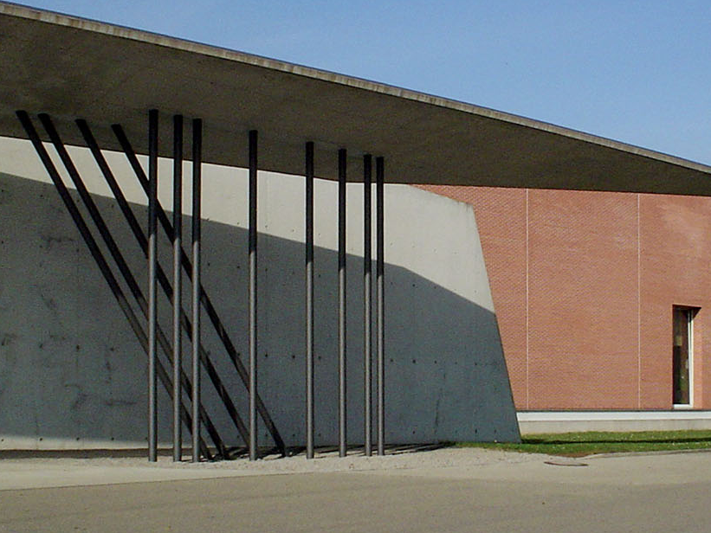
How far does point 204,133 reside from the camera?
683 inches

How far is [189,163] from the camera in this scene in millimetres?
21032

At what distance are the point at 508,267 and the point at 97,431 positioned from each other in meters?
12.6

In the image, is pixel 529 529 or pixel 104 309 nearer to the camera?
pixel 529 529

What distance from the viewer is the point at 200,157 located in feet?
55.5

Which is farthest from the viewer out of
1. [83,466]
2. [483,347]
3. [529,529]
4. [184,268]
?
[483,347]

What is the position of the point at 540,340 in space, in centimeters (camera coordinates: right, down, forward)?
(472, 189, 2914)

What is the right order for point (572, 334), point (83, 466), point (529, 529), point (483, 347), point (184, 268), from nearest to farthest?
point (529, 529)
point (83, 466)
point (184, 268)
point (483, 347)
point (572, 334)

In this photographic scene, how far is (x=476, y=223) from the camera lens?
26.7m

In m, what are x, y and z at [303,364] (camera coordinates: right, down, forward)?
(-0.96, 1.83, 21.72)

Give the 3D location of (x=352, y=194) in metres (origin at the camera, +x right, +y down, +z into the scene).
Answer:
(-0.06, -1.46, 23.33)

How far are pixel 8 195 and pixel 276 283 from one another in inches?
202

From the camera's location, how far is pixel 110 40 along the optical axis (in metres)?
13.2

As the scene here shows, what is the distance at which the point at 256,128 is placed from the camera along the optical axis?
17.1m

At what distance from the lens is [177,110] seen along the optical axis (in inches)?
638

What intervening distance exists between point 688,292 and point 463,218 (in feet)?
34.3

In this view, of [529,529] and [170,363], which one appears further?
[170,363]

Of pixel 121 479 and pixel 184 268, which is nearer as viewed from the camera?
pixel 121 479

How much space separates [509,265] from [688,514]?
1655 centimetres

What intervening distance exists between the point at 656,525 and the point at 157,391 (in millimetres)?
8441

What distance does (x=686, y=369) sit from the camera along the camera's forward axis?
3304 cm

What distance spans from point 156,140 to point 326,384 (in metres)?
7.16

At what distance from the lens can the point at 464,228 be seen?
2509cm
